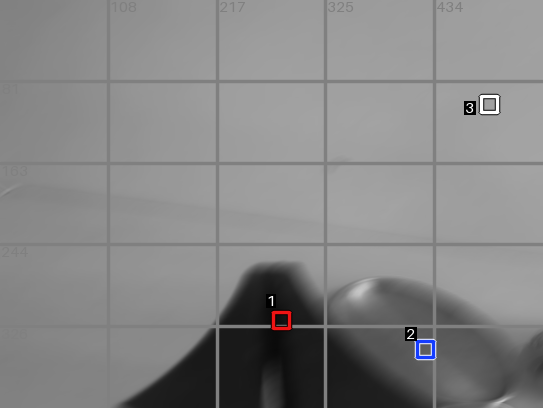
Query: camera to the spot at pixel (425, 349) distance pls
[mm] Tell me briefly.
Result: Approximately 458 mm.
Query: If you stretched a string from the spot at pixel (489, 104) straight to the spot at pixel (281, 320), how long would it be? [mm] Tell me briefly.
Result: My estimate is 654 mm.
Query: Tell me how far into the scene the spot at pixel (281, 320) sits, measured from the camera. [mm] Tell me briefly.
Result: It's about 88 mm away.
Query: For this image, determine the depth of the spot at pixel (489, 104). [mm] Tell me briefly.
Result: The spot at pixel (489, 104) sits about 634 mm away.
